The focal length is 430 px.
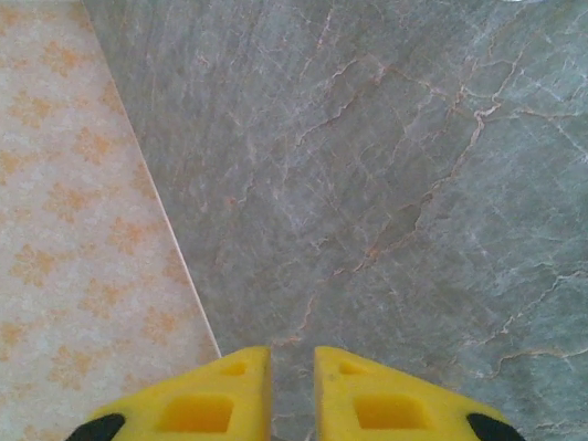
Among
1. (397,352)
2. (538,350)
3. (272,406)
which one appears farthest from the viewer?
(272,406)

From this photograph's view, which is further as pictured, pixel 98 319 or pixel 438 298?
pixel 98 319

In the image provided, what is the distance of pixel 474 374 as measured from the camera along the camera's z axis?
274 mm

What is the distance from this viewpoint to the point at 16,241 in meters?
0.560

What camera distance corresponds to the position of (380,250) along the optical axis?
30.2 cm

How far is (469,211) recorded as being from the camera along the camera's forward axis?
242mm

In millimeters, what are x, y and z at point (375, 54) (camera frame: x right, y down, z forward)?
(49, -100, 256)

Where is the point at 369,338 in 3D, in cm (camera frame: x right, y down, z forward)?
(5.9, 9.2, 34.0)

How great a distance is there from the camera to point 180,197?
52.4cm

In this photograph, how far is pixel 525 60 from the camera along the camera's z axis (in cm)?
19.6

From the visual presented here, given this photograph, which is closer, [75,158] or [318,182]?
[318,182]

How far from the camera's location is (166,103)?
481 mm

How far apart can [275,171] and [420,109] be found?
15.1cm

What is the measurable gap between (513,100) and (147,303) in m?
0.566

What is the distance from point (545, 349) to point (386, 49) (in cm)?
18.9

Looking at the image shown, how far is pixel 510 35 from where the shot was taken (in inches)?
7.77

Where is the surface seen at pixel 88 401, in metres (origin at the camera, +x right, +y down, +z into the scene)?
(-0.269, 0.237, 0.570)

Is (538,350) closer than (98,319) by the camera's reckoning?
Yes

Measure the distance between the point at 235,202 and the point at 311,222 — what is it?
0.110 meters

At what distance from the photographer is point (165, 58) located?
1.482ft

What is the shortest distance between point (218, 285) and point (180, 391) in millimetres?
455

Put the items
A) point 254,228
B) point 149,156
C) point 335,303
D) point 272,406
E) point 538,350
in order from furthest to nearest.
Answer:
point 149,156
point 272,406
point 254,228
point 335,303
point 538,350

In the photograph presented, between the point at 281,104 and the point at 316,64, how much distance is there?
0.051m
